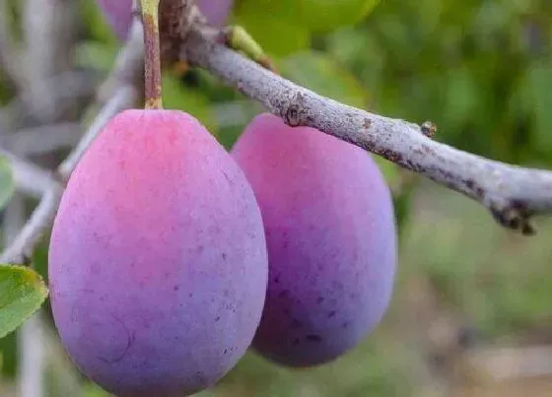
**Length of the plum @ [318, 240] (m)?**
0.047

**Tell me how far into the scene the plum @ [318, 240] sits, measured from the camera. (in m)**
0.251

